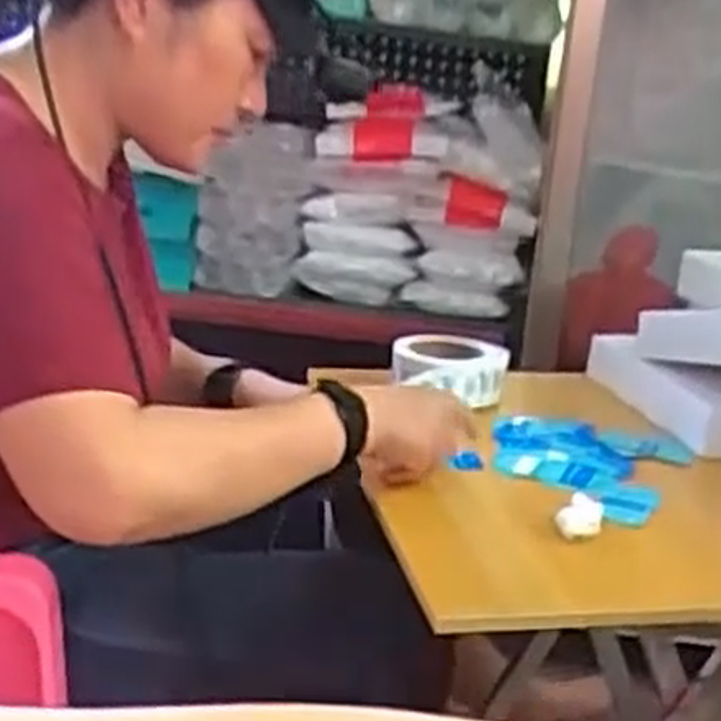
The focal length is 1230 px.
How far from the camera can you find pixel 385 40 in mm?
1815

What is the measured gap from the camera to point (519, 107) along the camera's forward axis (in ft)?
6.584

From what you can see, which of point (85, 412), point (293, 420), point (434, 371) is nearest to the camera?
point (85, 412)

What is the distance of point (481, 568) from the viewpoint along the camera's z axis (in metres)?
0.989

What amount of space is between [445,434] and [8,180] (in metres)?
0.401

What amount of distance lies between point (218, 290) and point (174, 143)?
79.6 centimetres

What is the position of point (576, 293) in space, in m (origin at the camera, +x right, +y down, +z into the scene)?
(0.316, -0.097, 1.799)

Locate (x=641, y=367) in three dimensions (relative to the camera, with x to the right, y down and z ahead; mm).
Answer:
(294, 7, 1273)

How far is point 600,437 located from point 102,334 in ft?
1.648

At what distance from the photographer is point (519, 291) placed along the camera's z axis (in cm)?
183.2

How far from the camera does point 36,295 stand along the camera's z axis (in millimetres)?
941

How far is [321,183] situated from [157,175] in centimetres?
23.3

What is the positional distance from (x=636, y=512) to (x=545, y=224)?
0.818 metres

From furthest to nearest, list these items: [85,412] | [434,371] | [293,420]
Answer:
1. [434,371]
2. [293,420]
3. [85,412]

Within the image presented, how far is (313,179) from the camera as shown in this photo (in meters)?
1.806

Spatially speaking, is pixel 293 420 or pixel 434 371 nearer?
pixel 293 420

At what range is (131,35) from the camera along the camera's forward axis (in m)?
1.060

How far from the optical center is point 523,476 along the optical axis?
109.2 cm

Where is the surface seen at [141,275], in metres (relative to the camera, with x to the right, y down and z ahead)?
(-0.191, -0.072, 1.119)

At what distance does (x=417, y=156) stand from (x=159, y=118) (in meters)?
0.769

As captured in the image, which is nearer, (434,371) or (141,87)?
(141,87)

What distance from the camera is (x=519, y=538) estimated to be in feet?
3.213
